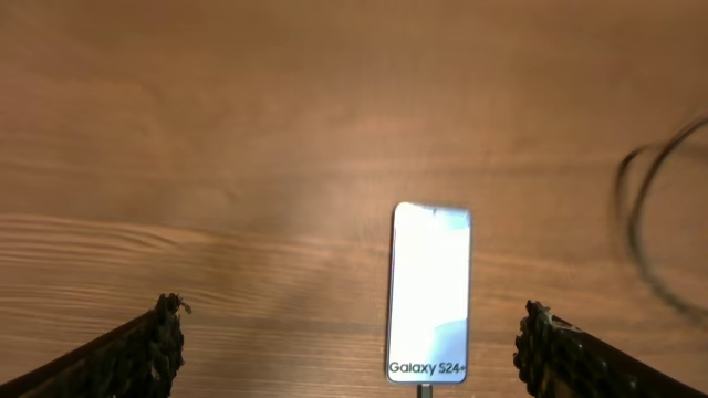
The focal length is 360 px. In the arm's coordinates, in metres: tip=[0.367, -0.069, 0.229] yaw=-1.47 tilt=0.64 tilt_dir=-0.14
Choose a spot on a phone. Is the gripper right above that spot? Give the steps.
Phone: at (431, 264)
Going straight down, the gripper lands at: (307, 277)
Offset right in the picture ≈ 0.117 m
Offset up in the picture ≈ 0.012 m
Picture right, in the arm's axes = (cos(yaw), sin(yaw)) = (cos(-1.47), sin(-1.47)) = (0.101, -0.995)
Picture up, in the arm's axes = (-sin(yaw), cos(yaw)) = (0.995, 0.101)
Move = offset right × picture right + offset up × picture up = 0.117 × (0.101, -0.995) + 0.012 × (0.995, 0.101) = (0.024, -0.115) m
Goal = tip + move = (0.367, -0.069) + (0.024, -0.115) = (0.391, -0.184) m
Length of the move = √(0.024² + (-0.115)²) = 0.117 m
Lined up (within 0.02 m)? 0.117 ≥ 0.02, so no
